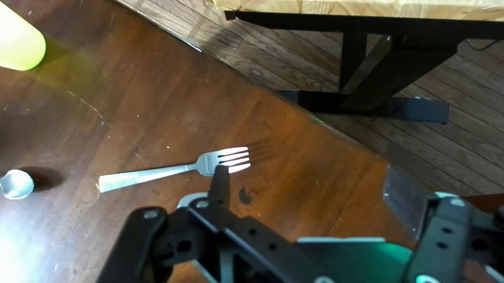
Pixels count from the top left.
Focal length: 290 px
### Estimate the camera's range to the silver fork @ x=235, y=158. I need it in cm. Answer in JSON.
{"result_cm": 33.4}

